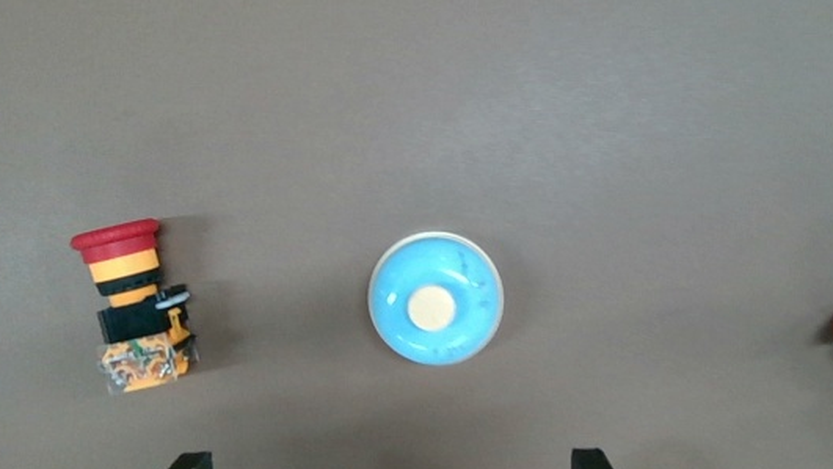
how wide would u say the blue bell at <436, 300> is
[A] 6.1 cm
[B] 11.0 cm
A
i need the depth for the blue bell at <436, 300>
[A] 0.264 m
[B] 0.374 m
A
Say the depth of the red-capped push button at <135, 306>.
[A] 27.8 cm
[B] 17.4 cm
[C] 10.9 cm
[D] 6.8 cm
A
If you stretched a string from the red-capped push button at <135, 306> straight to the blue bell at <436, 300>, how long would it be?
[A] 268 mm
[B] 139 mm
B
